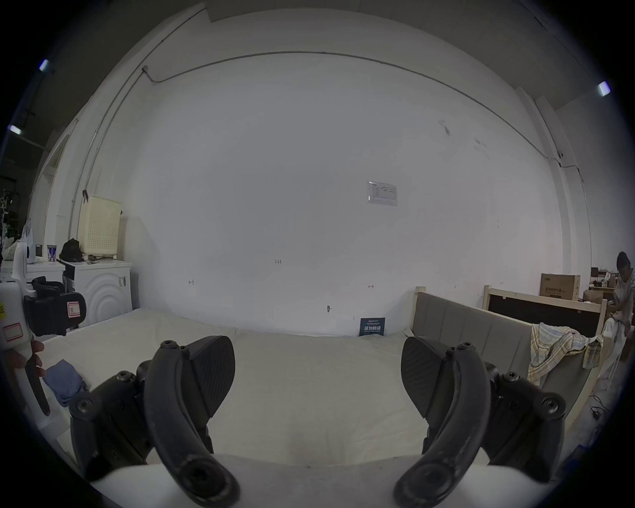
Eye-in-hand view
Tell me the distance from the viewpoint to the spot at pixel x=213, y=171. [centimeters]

Roughly 116.3 centimeters from the viewpoint.

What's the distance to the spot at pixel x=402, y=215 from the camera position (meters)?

It's about 1.218 meters away.

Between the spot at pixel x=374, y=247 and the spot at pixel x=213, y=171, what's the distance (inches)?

Straight line: 50.4 inches.

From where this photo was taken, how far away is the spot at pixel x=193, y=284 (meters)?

About 1.139 meters.

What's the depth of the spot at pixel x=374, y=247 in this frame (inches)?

I'd estimate 47.4 inches.

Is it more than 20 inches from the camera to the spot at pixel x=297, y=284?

yes

